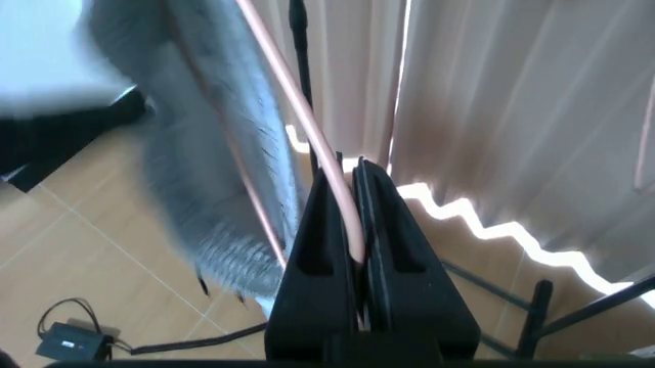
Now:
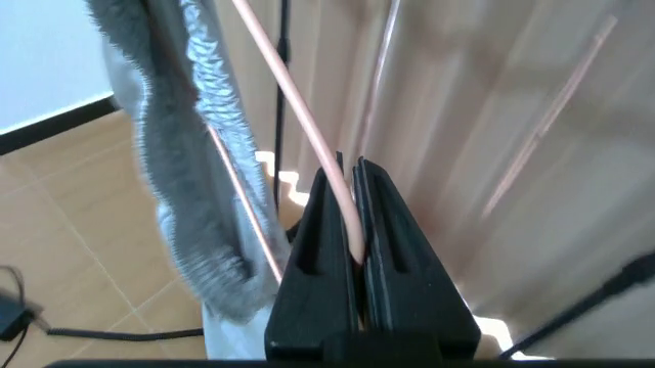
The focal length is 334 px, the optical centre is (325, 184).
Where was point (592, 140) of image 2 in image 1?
out of view
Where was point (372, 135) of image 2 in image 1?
[407, 86]
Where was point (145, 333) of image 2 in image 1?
[221, 335]
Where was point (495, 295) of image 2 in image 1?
[567, 227]
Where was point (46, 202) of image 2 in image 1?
[87, 228]
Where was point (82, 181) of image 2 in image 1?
[113, 199]
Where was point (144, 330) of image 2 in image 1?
[219, 333]
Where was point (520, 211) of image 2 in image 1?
[597, 136]
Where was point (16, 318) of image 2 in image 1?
[99, 345]
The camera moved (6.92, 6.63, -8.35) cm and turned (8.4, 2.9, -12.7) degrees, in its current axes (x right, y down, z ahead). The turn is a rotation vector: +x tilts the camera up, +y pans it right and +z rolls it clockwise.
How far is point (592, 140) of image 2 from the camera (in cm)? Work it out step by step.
In image 1: out of view, so can't triangulate
Depth by eye ≈ 66.7 cm
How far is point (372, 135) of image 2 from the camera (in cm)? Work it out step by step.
In image 1: (407, 86)
Lens distortion: small
Corrected for the turn = (407, 86) rotated by (-8.4, -2.9, 12.7) degrees = (401, 155)
Shift in x = 401 − 372 = 29 px
Pixels from centre = 401 − 325 = 76 px
Depth = (focal length × move right − pixels from centre × move ahead) / shift = (334 × 6.92 − 76 × (-8.35)) / 29 = (2311.28 − (-634.6)) / 29 = 2945.88 / 29 = 101.6 cm
